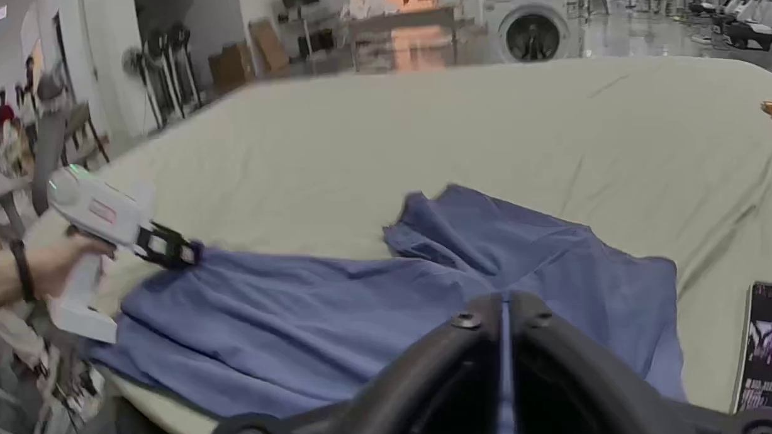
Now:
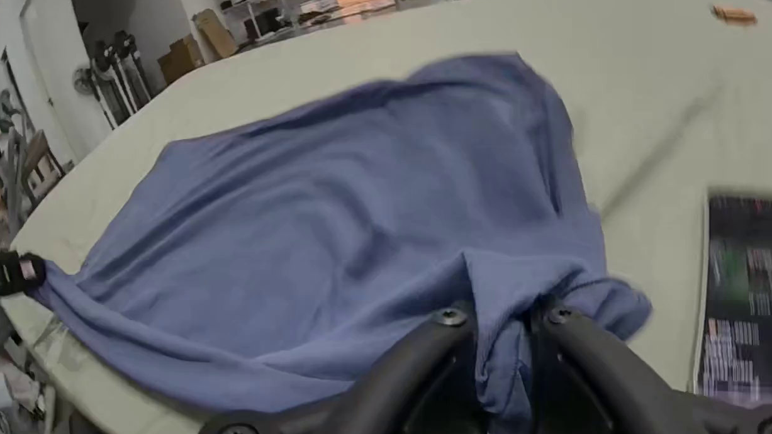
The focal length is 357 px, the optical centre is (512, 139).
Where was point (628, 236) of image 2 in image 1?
[693, 315]
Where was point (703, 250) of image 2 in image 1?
[746, 329]
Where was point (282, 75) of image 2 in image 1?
[361, 117]
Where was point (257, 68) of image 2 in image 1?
[330, 101]
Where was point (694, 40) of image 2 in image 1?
[747, 140]
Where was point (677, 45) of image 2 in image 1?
[732, 144]
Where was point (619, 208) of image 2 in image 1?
[686, 292]
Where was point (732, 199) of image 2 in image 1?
[770, 291]
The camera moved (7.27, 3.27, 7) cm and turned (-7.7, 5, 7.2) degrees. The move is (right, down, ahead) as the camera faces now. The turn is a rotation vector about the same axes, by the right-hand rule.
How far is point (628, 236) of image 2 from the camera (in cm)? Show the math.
In image 1: (693, 315)
Lens distortion: too large to triangulate
Depth by eye ≈ 22.7 cm
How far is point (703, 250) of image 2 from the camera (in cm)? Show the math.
In image 1: (746, 329)
Lens distortion: too large to triangulate
Depth by eye ≈ 19.9 cm
